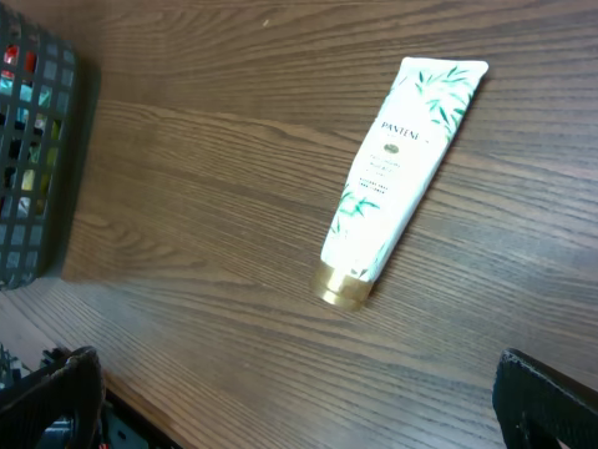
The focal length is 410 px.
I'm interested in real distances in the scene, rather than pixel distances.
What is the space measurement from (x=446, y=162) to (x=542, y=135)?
69 millimetres

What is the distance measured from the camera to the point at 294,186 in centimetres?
39.7

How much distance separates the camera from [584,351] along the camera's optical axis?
269 millimetres

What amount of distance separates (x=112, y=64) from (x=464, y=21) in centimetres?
47.3

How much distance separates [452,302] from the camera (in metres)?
0.314

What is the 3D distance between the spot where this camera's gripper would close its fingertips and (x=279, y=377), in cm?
31.4

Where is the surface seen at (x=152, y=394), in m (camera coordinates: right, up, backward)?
(-0.173, -0.201, -0.476)

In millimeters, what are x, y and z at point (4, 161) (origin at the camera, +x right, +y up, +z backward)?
(-358, 77, -484)

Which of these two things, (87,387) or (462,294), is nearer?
(87,387)

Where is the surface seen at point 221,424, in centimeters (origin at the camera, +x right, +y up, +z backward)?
(-8.1, -20.8, -42.0)

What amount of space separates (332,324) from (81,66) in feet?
1.616

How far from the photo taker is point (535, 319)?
0.935 feet

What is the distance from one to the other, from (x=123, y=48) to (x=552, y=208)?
0.558 m

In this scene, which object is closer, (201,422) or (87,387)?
(87,387)

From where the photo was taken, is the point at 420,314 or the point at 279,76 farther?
the point at 279,76

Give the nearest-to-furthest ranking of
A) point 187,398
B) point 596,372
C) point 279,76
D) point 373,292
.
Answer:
point 596,372 → point 373,292 → point 279,76 → point 187,398

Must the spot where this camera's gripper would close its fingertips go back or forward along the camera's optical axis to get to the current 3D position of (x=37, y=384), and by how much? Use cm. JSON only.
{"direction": "back", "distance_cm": 2.2}

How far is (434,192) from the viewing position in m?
0.328

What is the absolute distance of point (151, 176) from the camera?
506 millimetres

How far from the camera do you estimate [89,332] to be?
0.548 m

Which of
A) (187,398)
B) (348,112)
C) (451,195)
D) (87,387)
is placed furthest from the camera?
(187,398)

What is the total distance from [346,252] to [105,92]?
0.458m

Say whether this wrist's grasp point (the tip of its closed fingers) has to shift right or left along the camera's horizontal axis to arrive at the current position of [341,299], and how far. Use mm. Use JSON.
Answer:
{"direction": "right", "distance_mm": 34}

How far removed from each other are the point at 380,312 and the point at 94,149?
0.468 m

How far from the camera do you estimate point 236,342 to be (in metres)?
0.418

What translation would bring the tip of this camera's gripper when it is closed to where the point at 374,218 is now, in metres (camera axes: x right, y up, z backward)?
(0.058, 0.039, -0.214)

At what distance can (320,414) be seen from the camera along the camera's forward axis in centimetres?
36.3
